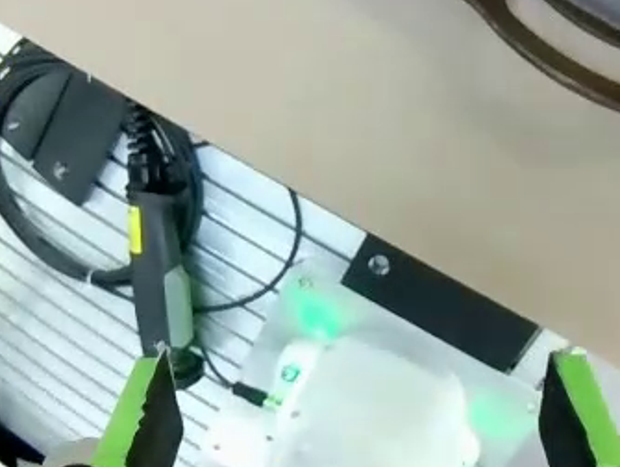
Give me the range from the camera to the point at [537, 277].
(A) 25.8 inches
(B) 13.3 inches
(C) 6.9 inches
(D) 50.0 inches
B
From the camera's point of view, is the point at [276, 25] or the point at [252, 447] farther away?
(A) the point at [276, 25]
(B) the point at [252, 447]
B
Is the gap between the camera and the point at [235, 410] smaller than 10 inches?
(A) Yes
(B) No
B
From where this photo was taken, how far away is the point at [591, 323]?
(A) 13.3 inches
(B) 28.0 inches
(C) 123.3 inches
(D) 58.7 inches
A
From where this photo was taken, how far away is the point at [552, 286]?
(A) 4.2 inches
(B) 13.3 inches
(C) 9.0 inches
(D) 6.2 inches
B
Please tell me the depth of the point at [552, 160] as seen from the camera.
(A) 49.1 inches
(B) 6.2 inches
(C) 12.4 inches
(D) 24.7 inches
C
